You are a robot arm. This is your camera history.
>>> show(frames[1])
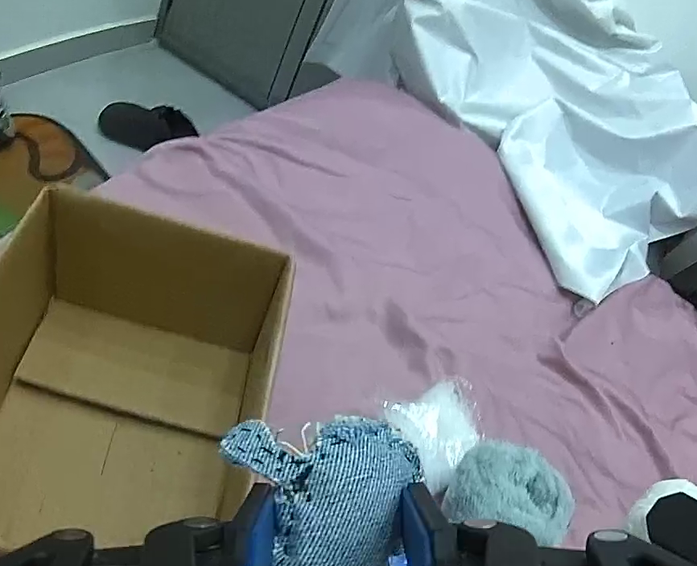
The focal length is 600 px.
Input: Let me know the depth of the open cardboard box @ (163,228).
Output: Approx. 31.5 cm.
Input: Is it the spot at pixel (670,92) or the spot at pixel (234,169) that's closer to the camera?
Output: The spot at pixel (234,169).
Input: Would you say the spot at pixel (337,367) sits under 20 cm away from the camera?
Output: No.
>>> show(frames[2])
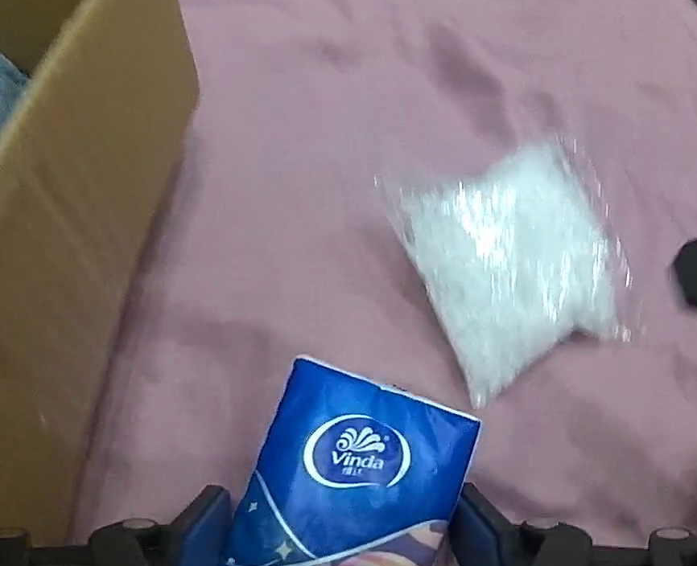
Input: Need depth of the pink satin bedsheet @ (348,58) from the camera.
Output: Approx. 23.6 cm.
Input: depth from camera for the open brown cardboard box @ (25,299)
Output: Approx. 10.9 cm.
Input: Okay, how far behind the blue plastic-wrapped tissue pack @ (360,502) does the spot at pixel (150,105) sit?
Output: Approx. 3.4 cm.
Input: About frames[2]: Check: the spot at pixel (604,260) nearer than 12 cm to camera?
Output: No.
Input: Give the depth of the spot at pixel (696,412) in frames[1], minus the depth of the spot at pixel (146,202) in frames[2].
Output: 33.6 cm.
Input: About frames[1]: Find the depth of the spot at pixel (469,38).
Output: Approx. 72.4 cm.
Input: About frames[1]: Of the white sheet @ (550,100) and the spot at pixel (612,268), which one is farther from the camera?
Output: The white sheet @ (550,100).
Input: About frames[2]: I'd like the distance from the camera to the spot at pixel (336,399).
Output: Approx. 13.5 cm.
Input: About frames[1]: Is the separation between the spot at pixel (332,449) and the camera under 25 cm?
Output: Yes.
